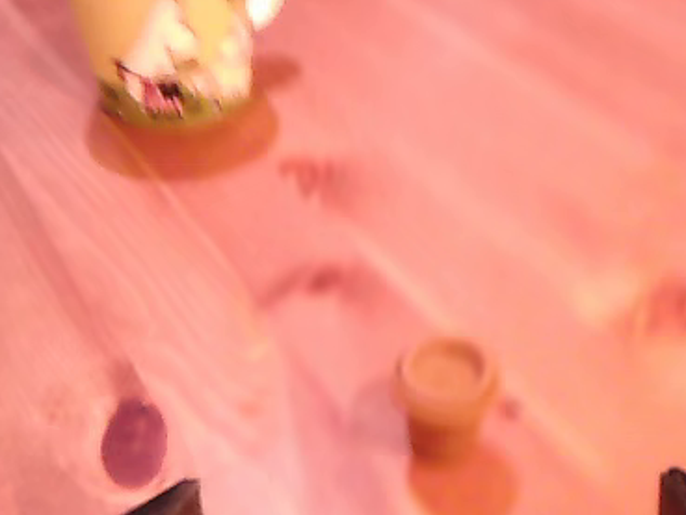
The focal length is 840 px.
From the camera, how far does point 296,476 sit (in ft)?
0.757

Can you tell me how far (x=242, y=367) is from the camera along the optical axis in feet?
0.859

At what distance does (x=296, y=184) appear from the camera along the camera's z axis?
33.3cm

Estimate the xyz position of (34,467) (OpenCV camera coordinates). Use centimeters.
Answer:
(-8.5, 5.8, 23.5)

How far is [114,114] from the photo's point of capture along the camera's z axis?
380 mm

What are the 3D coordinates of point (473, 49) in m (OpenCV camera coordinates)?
(0.064, -0.102, 0.418)

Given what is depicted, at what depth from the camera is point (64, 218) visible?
32.0 centimetres

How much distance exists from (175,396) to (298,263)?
2.71 inches

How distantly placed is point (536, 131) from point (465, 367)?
6.16 inches

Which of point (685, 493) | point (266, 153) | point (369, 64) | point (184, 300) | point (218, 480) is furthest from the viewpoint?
point (369, 64)

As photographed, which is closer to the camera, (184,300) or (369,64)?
(184,300)

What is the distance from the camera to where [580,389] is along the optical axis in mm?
251

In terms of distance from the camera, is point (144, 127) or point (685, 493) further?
point (144, 127)

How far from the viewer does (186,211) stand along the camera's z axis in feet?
1.057

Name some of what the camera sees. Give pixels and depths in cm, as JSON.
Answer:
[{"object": "capsule", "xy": [447, 391], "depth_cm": 23.1}]

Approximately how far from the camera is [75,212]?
32.2 centimetres

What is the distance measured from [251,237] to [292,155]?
0.054 m
